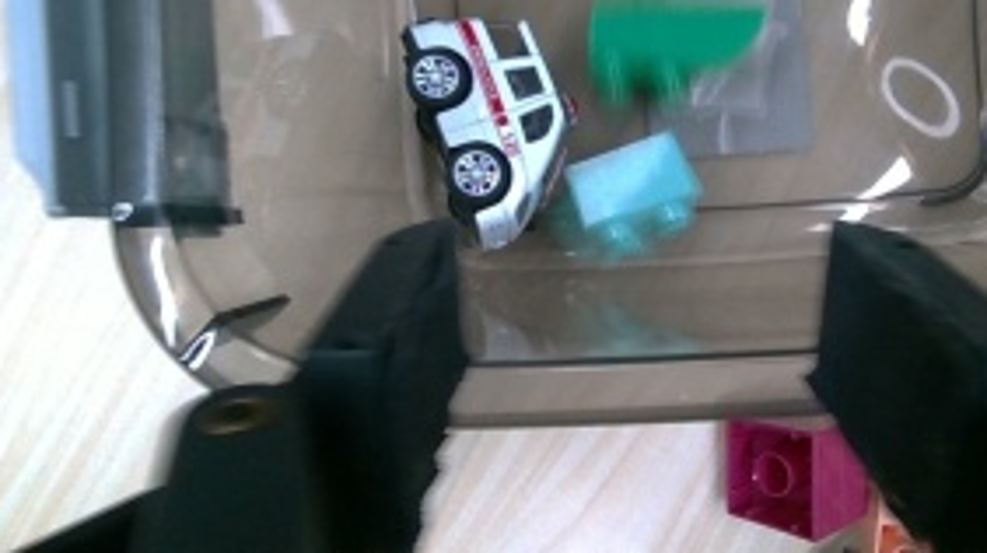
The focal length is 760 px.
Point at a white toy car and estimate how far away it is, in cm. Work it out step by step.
Position in the image: (484, 127)
Endpoints: (458, 19), (531, 219)
Apparent size = √((531 − 458)² + (219 − 19)²) = 213 px
Physical size ≈ 5.8 cm
Distance = focal length × physical size ÷ apparent size = 760 × 5.8 ÷ 213 = 20.7 cm
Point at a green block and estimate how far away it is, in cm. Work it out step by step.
Position in the image: (673, 40)
Endpoints: (590, 42), (740, 56)
Apparent size = √((740 − 590)² + (56 − 42)²) = 151 px
Physical size ≈ 4.6 cm
Distance = focal length × physical size ÷ apparent size = 760 × 4.6 ÷ 151 = 23.2 cm
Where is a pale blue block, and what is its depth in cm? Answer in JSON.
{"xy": [631, 194], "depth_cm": 22.5}
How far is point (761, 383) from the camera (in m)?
0.116
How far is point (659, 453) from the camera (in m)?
0.247
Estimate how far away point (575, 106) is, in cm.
24.4
